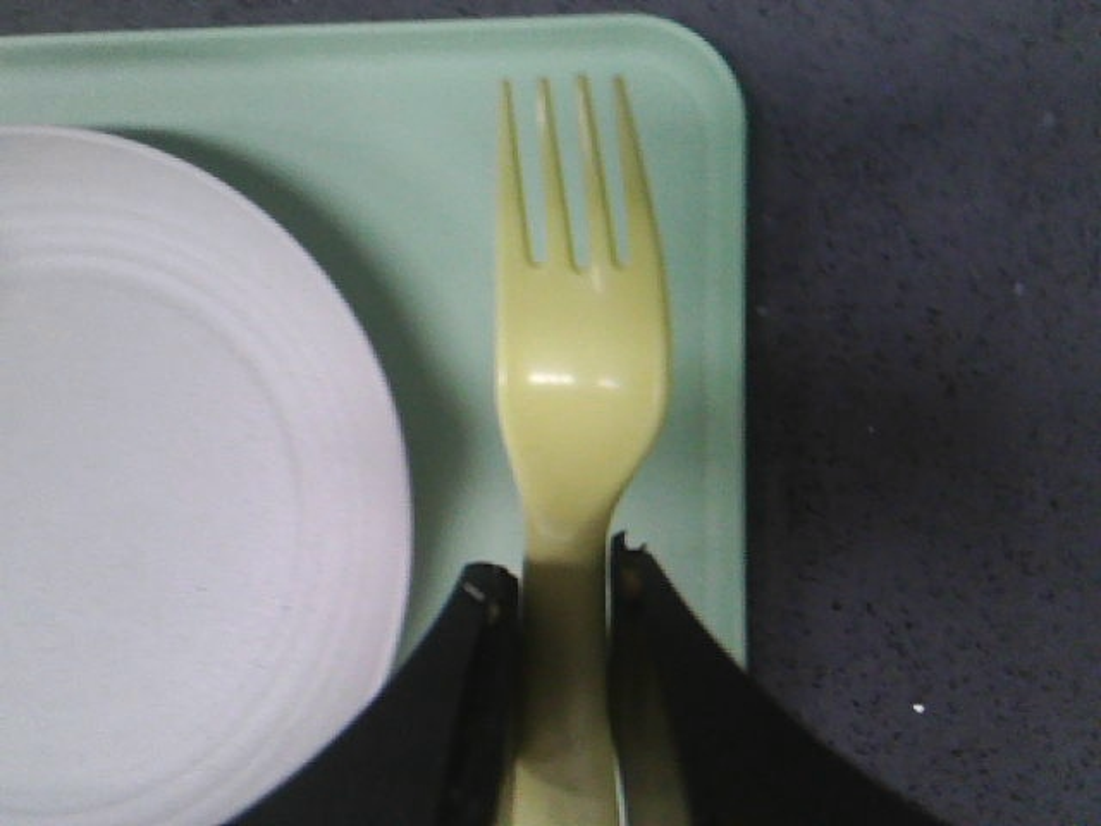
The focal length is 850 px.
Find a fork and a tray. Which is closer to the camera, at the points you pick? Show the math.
Fork: at (582, 326), depth ≈ 11.3 cm
Tray: at (353, 128), depth ≈ 25.0 cm
Comparison: 11.3 < 25.0
Answer: fork
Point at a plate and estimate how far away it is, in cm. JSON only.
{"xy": [209, 515], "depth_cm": 24.8}
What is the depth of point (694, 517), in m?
0.241
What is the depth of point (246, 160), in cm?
25.1
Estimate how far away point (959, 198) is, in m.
0.243
